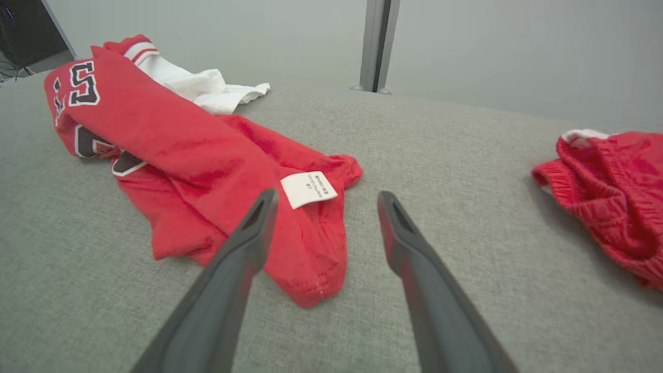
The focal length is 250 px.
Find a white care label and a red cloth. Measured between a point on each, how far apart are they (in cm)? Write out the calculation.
White care label: at (307, 187), depth: about 16.3 cm
Red cloth: at (199, 161), depth: about 16.4 cm
Difference in the image plane: about 7.2 cm
Depth difference = 16.4 - 16.3 = 0.1 cm
Distance = sqrt(difference in the image plane^2 + depth difference^2) = sqrt(7.2^2 + 0.1^2) = 7.2 cm
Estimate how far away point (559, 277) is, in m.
0.150
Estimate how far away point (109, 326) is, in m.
0.130
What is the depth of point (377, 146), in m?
0.240
